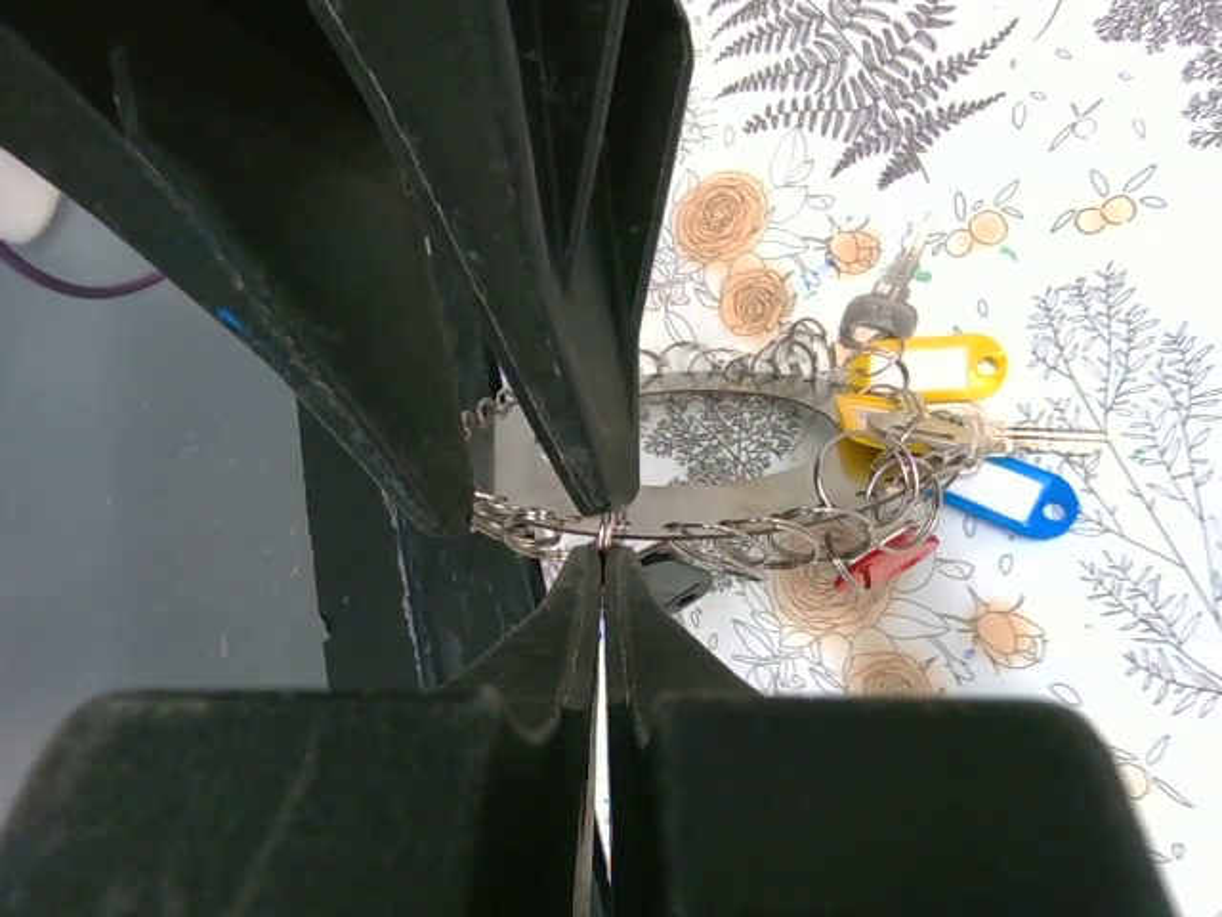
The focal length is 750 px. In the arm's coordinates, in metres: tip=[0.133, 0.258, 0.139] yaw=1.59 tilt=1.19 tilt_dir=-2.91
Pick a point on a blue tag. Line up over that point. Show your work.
Blue tag: at (1028, 501)
Going straight down, the gripper lands at: (779, 609)
Offset right in the image: about 0.080 m
Offset up in the image: about 0.028 m
Image right, in the arm's axes = (cos(yaw), sin(yaw)) = (cos(1.59), sin(1.59)) = (-0.019, 1.000)
Image up, in the arm's axes = (-sin(yaw), cos(yaw)) = (-1.000, -0.019)
Move = offset right * image right + offset up * image up = 0.080 * (-0.019, 1.000) + 0.028 * (-1.000, -0.019) = (-0.030, 0.079) m
New position = tip + move = (0.133, 0.258) + (-0.030, 0.079) = (0.103, 0.337) m
Length of the move = sqrt((-0.030)^2 + 0.079^2) = 0.085 m
Lined up to begin with (within 0.02 m)? 0.085 >= 0.02, so no
